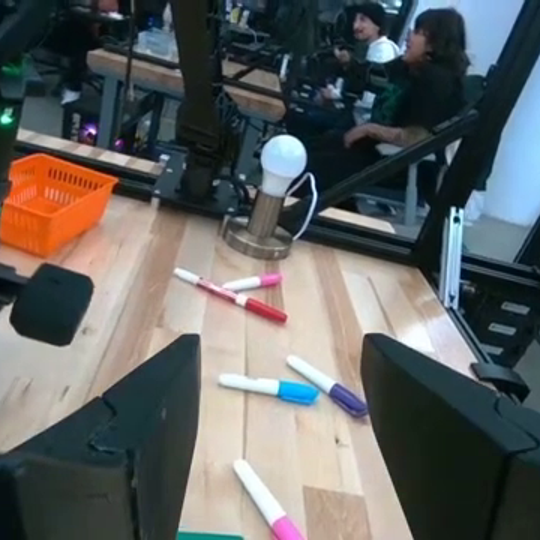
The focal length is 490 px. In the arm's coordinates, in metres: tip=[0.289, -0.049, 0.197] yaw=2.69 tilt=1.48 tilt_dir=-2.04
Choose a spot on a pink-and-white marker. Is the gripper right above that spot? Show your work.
Pink-and-white marker: at (266, 504)
Where the gripper would land: below the picture
Offset right in the picture ≈ 0.048 m
Offset up in the picture ≈ 0.127 m
Picture right, in the arm's axes = (cos(yaw), sin(yaw)) = (cos(2.69), sin(2.69)) = (-0.900, 0.436)
Picture up, in the arm's axes = (-sin(yaw), cos(yaw)) = (-0.436, -0.900)
Move = offset right × picture right + offset up × picture up = 0.048 × (-0.900, 0.436) + 0.127 × (-0.436, -0.900) = (-0.099, -0.093) m
Target = tip + move = (0.289, -0.049) + (-0.099, -0.093) = (0.190, -0.142) m
Length of the move = √((-0.099)² + (-0.093)²) = 0.136 m
Lined up (within 0.02 m)? 0.136 ≥ 0.02, so no
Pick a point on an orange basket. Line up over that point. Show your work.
Orange basket: at (33, 224)
Where the gripper would land: below the picture
Offset right in the picture ≈ -0.195 m
Offset up in the picture ≈ 0.367 m
Picture right, in the arm's axes = (cos(yaw), sin(yaw)) = (cos(2.69), sin(2.69)) = (-0.900, 0.436)
Picture up, in the arm's axes = (-sin(yaw), cos(yaw)) = (-0.436, -0.900)
Move = offset right × picture right + offset up × picture up = -0.195 × (-0.900, 0.436) + 0.367 × (-0.436, -0.900) = (0.015, -0.415) m
Target = tip + move = (0.289, -0.049) + (0.015, -0.415) = (0.304, -0.464) m
Length of the move = √(0.015² + (-0.415)²) = 0.415 m
Lined up before moving (within 0.02 m)? 0.415 ≥ 0.02, so no
